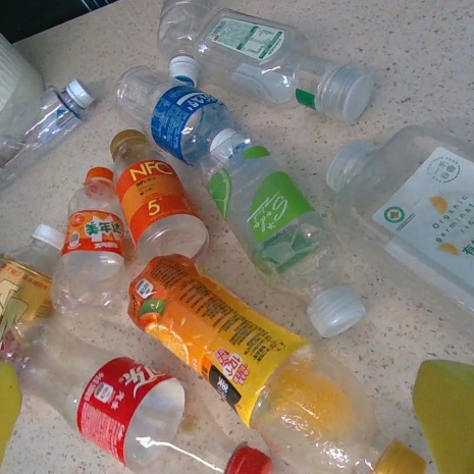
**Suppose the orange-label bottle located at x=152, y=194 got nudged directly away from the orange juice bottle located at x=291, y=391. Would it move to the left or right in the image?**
Left.

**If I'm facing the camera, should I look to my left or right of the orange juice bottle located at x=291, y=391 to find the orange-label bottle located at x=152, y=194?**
Right.

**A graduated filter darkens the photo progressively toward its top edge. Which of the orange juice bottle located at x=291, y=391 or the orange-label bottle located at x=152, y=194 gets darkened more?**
The orange-label bottle.

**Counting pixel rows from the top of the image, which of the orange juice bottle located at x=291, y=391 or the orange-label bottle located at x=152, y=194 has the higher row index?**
The orange juice bottle.

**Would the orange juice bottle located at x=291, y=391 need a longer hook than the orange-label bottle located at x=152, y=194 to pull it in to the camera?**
No.

